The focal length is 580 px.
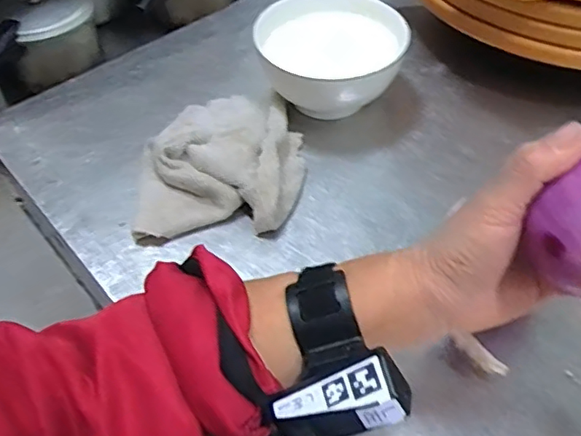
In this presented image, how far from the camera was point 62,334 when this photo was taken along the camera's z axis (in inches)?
13.31

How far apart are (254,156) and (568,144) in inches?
10.27

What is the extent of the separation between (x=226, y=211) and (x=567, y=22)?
0.342m

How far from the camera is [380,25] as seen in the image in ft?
1.811

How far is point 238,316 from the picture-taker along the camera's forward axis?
0.313 metres

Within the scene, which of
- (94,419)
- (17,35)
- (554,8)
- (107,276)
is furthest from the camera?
(17,35)

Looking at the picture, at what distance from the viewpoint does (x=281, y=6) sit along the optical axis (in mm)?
539

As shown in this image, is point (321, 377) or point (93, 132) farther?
point (93, 132)

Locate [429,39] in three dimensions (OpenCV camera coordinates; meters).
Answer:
(0.165, -0.212, 0.687)

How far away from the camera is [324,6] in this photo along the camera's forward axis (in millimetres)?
546

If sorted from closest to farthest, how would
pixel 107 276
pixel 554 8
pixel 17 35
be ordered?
pixel 107 276 → pixel 554 8 → pixel 17 35

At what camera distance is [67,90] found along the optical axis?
0.576 m

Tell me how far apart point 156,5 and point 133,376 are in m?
1.499

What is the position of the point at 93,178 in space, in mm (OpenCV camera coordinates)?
(-171, -35, 504)

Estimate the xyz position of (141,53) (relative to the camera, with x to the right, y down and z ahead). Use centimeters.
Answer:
(-16.0, -17.6, 61.7)

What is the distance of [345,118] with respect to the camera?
55.7 cm

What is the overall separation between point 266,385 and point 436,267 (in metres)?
0.109

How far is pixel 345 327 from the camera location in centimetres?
32.0

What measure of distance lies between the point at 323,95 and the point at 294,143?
0.049 m

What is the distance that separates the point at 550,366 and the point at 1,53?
4.601 feet

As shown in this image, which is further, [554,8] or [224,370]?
[554,8]

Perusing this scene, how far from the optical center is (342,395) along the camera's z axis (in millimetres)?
296

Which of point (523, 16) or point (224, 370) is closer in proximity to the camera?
point (224, 370)
